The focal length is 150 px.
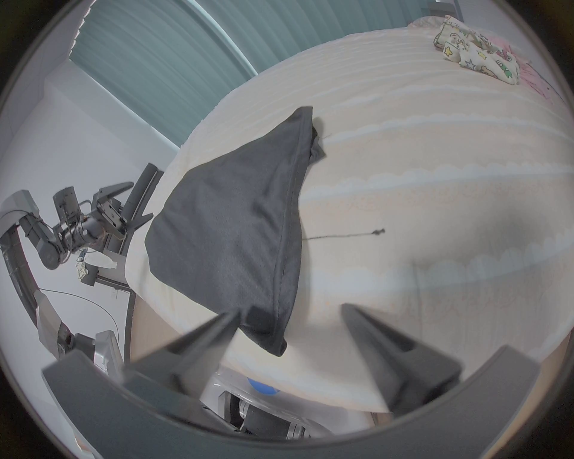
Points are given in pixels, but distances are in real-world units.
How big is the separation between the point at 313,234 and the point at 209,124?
806 mm

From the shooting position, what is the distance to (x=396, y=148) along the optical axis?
112 millimetres

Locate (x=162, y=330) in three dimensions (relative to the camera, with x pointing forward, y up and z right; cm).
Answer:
(17.8, -16.1, -19.7)

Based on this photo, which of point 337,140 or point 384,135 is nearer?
point 384,135

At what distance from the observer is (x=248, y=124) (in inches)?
12.02

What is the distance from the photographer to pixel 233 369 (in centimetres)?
10.5

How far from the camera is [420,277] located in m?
0.072

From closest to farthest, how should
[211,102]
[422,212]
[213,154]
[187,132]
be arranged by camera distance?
[422,212], [213,154], [211,102], [187,132]

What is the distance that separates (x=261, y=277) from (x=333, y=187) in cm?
9.6

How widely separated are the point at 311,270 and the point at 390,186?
0.088 metres

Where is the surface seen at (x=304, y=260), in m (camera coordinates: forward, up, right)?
(0.114, -0.023, 0.014)

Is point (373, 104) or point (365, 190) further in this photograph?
point (373, 104)

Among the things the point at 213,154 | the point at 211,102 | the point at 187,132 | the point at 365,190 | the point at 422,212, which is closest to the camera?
the point at 422,212

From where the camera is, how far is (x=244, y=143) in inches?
10.28

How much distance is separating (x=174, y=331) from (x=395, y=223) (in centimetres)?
27.9

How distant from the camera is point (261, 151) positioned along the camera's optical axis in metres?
0.177

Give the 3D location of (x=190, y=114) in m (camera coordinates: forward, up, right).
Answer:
(1.422, 1.393, -1.161)

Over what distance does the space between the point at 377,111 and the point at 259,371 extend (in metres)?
0.286

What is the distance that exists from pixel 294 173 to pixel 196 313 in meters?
0.186

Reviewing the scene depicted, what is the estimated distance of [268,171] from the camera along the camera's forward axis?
16.1cm

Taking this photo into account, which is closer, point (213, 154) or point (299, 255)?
point (299, 255)

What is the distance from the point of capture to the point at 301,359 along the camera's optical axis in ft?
0.283

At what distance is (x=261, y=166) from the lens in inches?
6.61
